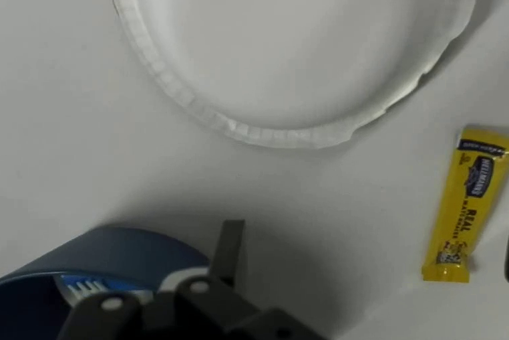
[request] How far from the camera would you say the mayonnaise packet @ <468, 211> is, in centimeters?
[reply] About 27.5 cm.
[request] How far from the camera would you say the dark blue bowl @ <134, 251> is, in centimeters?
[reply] About 27.3 cm.
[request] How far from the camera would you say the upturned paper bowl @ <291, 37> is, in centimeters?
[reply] About 18.3 cm.
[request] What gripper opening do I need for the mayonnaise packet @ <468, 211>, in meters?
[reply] About 0.029 m.
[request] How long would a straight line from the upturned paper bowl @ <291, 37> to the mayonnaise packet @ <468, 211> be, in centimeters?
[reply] About 15.3 cm.
